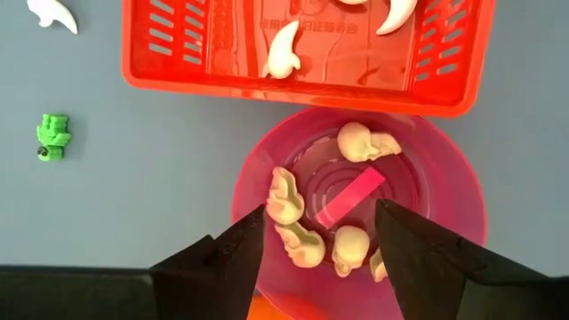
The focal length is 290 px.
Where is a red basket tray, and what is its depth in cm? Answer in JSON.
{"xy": [196, 41], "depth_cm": 17.1}
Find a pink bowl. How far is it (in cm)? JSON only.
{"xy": [431, 182], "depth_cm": 16.3}
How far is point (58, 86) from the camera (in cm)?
20.6
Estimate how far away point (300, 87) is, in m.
0.157
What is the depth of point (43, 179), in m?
0.220
